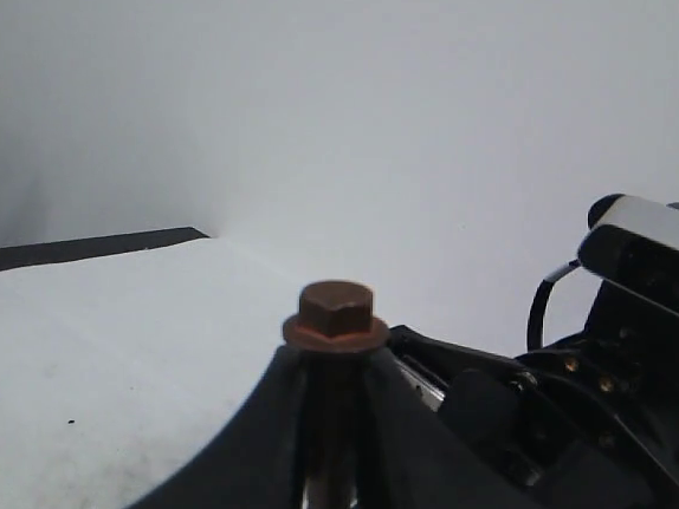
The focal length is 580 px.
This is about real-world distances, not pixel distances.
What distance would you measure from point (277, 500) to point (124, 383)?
479 millimetres

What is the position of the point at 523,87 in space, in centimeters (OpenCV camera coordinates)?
(21.7, -19.8, 69.3)

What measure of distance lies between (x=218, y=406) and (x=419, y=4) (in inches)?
21.00

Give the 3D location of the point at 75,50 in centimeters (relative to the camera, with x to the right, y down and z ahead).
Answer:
(-45.5, -35.3, 99.2)

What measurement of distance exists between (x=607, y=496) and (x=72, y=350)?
1.558ft

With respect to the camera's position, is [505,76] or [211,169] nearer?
[505,76]

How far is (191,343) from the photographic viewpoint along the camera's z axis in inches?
24.00

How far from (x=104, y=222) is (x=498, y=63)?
71.7 cm

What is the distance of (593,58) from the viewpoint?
653mm

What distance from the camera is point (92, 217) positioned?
1046 millimetres

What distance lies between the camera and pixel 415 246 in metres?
0.798

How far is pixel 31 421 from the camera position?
1.395 ft

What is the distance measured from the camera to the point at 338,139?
817 millimetres

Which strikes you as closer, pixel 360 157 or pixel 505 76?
pixel 505 76

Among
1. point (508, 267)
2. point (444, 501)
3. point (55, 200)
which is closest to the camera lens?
point (444, 501)

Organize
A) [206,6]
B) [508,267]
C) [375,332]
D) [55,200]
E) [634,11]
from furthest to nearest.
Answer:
[55,200] > [206,6] > [508,267] > [634,11] > [375,332]

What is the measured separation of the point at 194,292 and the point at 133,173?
1.196 feet

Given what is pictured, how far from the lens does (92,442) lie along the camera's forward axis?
42.9 centimetres

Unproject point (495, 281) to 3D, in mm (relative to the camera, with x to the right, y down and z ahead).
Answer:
(199, 35, 757)

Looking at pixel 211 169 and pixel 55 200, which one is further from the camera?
pixel 55 200

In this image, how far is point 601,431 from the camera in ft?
0.600

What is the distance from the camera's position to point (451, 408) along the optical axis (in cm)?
18.8

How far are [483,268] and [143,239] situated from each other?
0.472m
